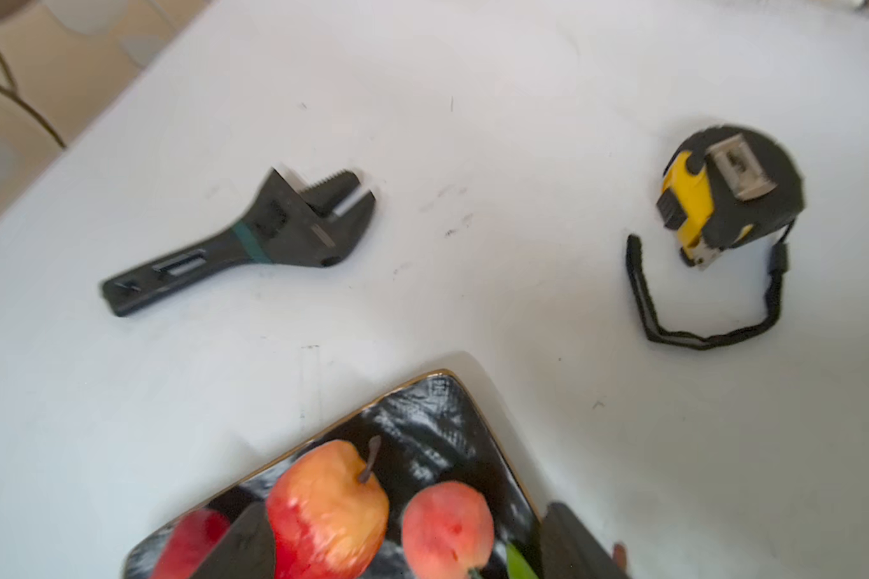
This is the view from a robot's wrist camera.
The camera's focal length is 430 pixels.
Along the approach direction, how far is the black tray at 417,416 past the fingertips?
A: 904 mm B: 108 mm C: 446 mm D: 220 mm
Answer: B: 108 mm
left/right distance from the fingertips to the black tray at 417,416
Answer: Right 8 mm
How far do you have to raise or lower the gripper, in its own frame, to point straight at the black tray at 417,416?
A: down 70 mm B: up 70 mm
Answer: A: down 70 mm
